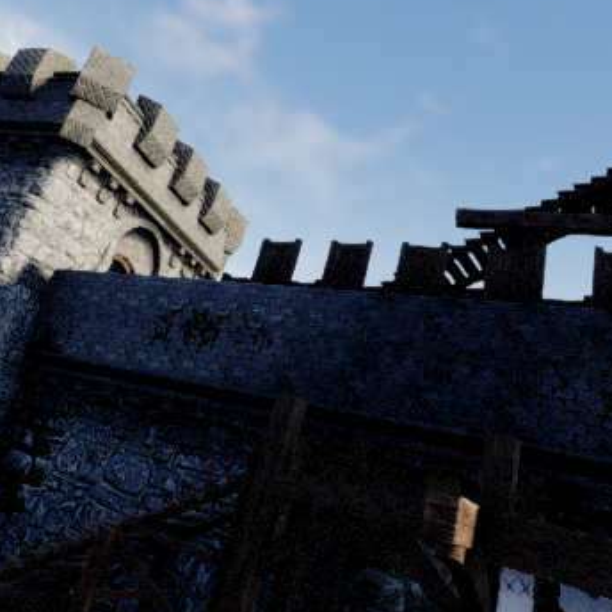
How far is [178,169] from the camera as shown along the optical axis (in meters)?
21.2

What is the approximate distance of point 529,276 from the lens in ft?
38.8

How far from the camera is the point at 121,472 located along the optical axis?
45.7ft

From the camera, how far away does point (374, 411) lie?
11215 millimetres

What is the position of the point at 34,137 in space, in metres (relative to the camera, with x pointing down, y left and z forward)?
(-5.22, 8.34, 17.01)

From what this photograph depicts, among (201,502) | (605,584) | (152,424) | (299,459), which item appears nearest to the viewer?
(605,584)

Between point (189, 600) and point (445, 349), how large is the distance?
275 inches

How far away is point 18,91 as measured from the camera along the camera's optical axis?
17.5 meters

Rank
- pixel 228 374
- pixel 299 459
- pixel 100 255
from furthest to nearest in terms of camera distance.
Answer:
1. pixel 100 255
2. pixel 228 374
3. pixel 299 459

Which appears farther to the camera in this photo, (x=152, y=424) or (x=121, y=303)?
(x=121, y=303)

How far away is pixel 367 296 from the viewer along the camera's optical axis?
1223cm

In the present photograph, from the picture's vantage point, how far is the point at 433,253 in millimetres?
13033

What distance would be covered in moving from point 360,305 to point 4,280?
10.2 metres

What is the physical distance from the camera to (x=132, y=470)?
1381 centimetres

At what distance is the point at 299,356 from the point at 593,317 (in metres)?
5.73

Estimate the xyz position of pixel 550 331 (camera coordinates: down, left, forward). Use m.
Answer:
(0.40, -4.38, 10.31)

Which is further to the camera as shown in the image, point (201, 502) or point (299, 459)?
point (299, 459)

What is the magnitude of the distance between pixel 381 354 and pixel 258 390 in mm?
2807

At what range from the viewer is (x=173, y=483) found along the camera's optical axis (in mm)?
13189

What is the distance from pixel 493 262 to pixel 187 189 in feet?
43.3

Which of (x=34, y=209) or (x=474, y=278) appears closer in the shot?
(x=474, y=278)

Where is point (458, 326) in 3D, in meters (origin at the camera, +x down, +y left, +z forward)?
(0.33, -2.94, 11.11)

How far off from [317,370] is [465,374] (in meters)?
3.01
